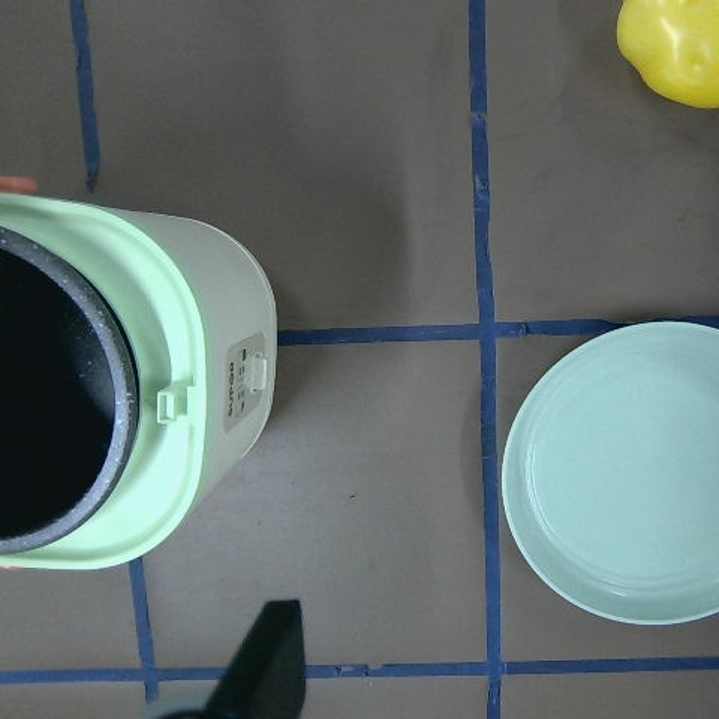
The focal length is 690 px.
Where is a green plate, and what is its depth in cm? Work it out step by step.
Location: (661, 472)
Opposite edges: (661, 322), (661, 625)
Size in the image = 625 - 322 = 303 px
Actual size ≈ 20.3 cm
Depth = focal length × actual size / size in the image = 690 × 20.3 / 303 = 46.2 cm
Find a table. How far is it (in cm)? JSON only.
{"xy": [352, 135], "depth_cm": 43.0}
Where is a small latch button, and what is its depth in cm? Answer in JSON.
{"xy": [259, 373], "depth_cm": 38.4}
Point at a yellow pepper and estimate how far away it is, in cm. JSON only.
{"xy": [695, 50], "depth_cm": 37.6}
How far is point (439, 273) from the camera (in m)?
0.444
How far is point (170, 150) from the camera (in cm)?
43.3
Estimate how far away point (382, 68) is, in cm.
42.3
